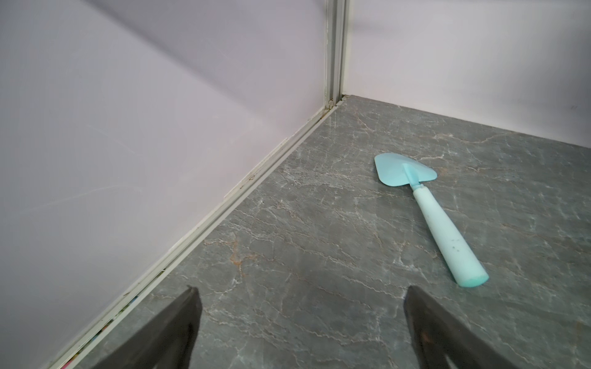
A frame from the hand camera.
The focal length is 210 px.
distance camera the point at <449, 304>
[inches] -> 7.6 in.
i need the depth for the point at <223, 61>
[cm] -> 27.7 cm.
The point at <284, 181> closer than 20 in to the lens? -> Yes.
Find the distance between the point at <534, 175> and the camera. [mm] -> 287 mm.
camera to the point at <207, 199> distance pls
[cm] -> 32.1 cm.
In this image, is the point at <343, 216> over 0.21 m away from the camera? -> Yes.
